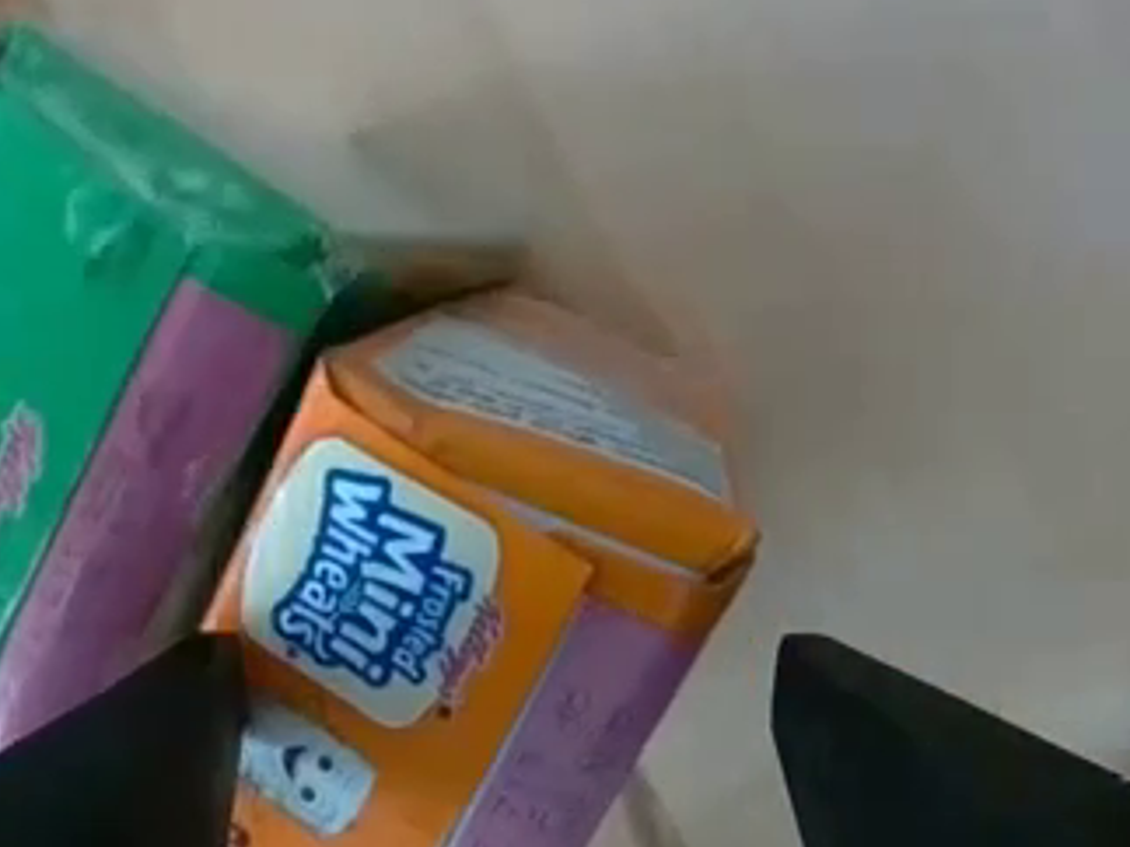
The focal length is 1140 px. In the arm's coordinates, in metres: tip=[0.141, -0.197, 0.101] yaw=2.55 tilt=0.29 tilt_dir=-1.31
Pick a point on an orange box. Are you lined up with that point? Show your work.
Orange box: at (495, 554)
Spot straight below the gripper: (524, 690)
Error right in the picture ≈ -0.003 m
Error up in the picture ≈ 0.015 m
Picture right, in the arm's axes = (cos(yaw), sin(yaw)) = (cos(2.55), sin(2.55)) = (-0.830, 0.558)
Picture up, in the arm's axes = (-sin(yaw), cos(yaw)) = (-0.558, -0.830)
Move = error right × picture right + error up × picture up = -0.003 × (-0.830, 0.558) + 0.015 × (-0.558, -0.830) = (-0.006, -0.014) m
Goal = tip + move = (0.141, -0.197) + (-0.006, -0.014) = (0.135, -0.211) m
Distance to move = √((-0.006)² + (-0.014)²) = 0.015 m
Lined up (within 0.02 m)? 0.015 < 0.02, so yes
